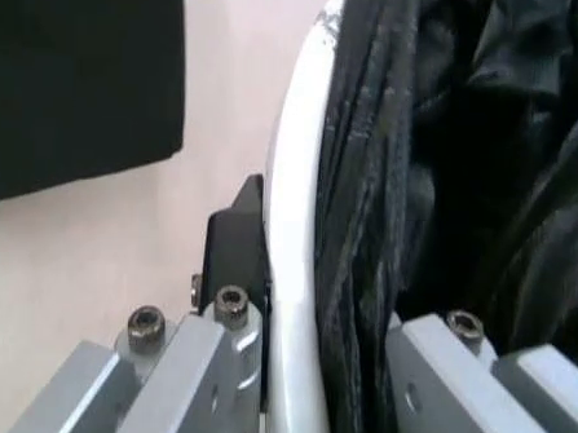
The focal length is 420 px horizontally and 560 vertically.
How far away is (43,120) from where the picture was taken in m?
0.28

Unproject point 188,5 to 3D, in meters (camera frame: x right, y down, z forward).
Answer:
(-0.098, -0.153, 0.394)

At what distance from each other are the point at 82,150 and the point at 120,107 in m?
0.04

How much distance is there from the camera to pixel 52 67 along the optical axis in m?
0.27

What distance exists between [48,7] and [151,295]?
29.2 cm

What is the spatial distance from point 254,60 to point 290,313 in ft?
1.39

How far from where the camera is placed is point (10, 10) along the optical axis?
0.24 m

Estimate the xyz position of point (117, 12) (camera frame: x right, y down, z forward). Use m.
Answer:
(-0.122, -0.109, 0.284)

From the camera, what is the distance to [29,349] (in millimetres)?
379

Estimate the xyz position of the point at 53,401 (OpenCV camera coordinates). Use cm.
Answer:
(-3.9, 2.3, 6.6)

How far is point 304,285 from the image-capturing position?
102 mm

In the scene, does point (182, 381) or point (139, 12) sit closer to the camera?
point (182, 381)

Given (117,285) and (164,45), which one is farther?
(117,285)

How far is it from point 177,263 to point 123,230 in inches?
3.83

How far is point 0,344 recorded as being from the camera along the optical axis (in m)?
0.35

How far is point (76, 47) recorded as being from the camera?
276mm

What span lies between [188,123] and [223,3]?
0.331ft

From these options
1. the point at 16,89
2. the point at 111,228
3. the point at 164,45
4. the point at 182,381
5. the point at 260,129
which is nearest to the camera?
the point at 182,381

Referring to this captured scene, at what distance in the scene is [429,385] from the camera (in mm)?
77

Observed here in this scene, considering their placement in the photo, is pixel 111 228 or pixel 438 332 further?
pixel 111 228

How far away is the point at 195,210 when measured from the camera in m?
0.50

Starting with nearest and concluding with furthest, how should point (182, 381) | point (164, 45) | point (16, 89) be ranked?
point (182, 381), point (16, 89), point (164, 45)

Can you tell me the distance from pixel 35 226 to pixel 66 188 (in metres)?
0.04
